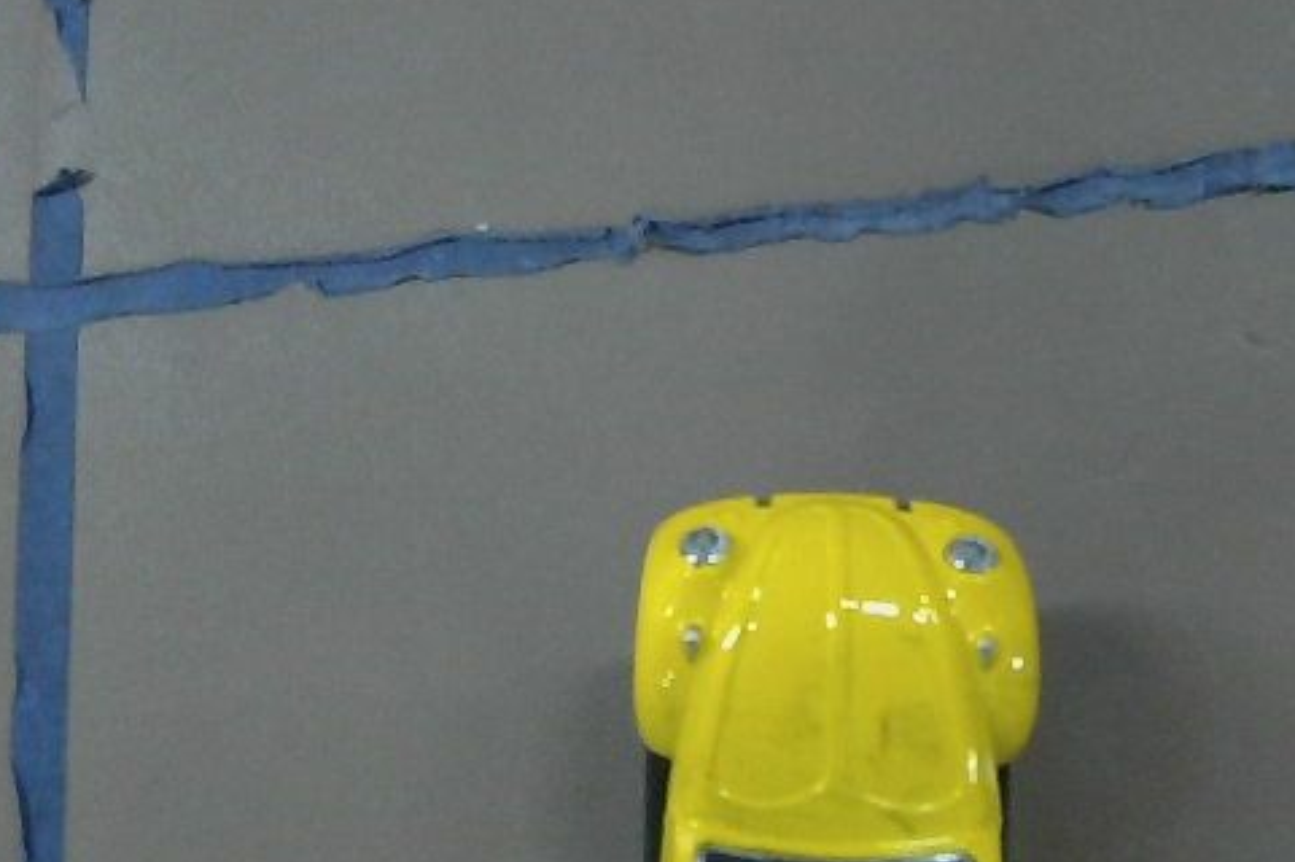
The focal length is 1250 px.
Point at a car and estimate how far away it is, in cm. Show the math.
Position in the image: (838, 642)
Edge pixels: (636, 712), (1035, 712)
Span in the image = 1035 - 636 = 399 px
Actual span ≈ 4.5 cm
Distance = focal length · actual span / span in the image = 1250 · 4.5 / 399 = 14.1 cm
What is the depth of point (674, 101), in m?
0.22
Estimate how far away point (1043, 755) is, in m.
0.19
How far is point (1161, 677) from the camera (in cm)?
19.3
